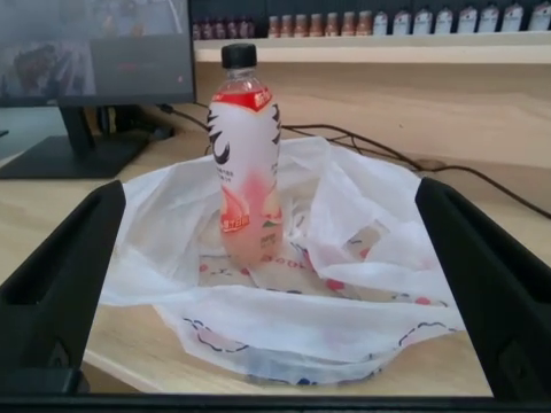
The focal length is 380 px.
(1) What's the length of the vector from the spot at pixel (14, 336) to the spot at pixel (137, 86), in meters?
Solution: 0.59 meters
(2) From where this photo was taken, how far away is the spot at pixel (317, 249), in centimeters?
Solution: 37 centimeters
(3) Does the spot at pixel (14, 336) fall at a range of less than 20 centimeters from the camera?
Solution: Yep
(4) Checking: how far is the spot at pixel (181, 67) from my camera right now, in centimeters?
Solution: 57 centimeters
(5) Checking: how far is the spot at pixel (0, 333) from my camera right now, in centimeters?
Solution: 6 centimeters
